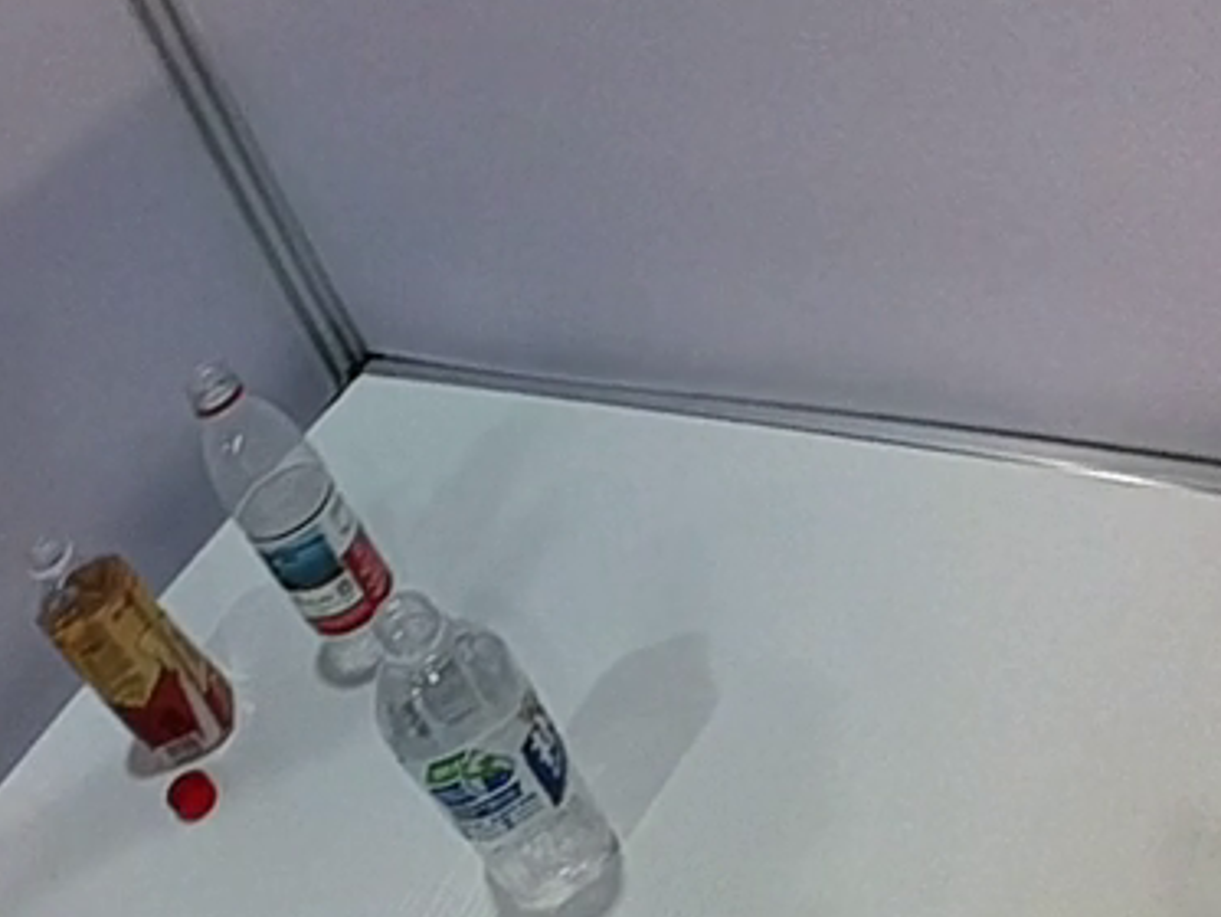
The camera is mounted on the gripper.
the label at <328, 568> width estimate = 61 mm
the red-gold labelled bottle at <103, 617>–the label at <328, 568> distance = 145 mm
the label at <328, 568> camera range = 683 mm
